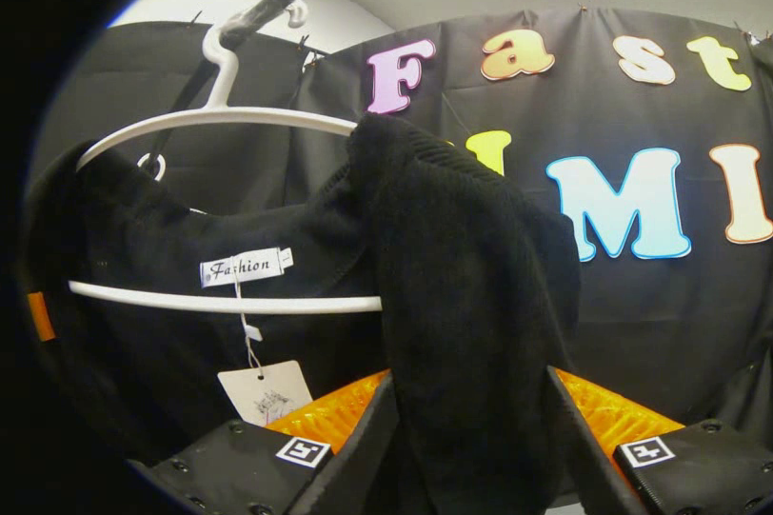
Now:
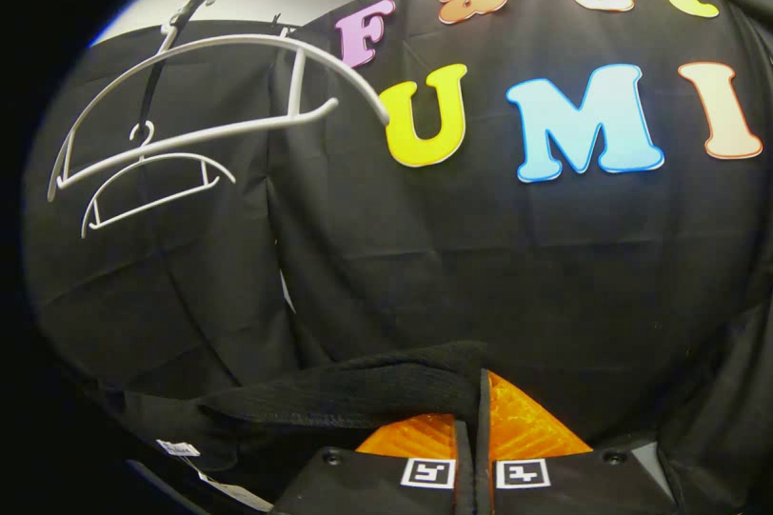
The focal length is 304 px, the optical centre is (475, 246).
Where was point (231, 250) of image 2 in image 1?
hidden
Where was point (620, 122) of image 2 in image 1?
[655, 210]
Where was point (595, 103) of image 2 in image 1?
[634, 189]
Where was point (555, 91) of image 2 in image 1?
[595, 172]
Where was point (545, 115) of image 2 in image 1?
[584, 196]
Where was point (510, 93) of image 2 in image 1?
[551, 168]
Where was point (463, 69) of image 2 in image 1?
[506, 137]
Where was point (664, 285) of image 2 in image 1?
[676, 357]
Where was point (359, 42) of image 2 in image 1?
[393, 85]
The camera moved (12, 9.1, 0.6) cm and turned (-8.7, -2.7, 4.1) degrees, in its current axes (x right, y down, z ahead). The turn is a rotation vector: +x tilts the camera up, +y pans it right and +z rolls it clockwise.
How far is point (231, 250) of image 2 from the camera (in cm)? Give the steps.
Same point in image 1: hidden, so can't triangulate
Estimated depth ≈ 89.5 cm
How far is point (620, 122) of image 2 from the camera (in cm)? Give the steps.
Same point in image 1: (655, 210)
Lens distortion: too large to triangulate
Estimated depth ≈ 59.7 cm
